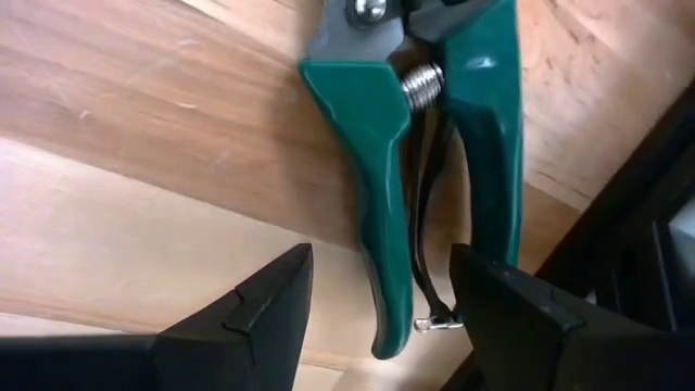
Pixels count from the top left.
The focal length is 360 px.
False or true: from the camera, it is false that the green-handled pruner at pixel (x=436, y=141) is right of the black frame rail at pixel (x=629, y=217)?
true
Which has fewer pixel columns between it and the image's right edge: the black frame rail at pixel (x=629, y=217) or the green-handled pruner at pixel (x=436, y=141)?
the black frame rail
